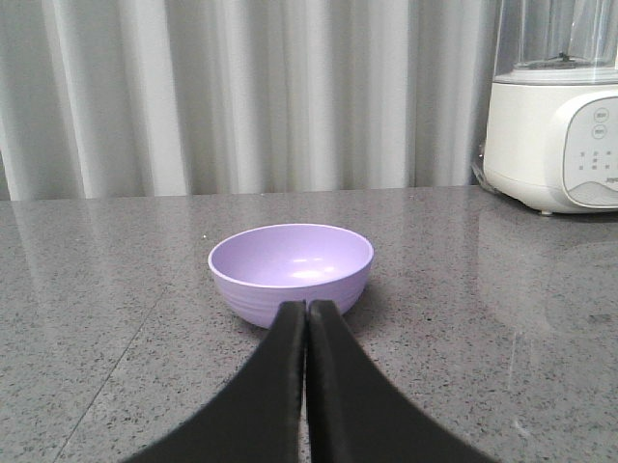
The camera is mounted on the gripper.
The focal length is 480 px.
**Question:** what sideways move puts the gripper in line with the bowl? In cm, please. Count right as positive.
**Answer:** -3.5

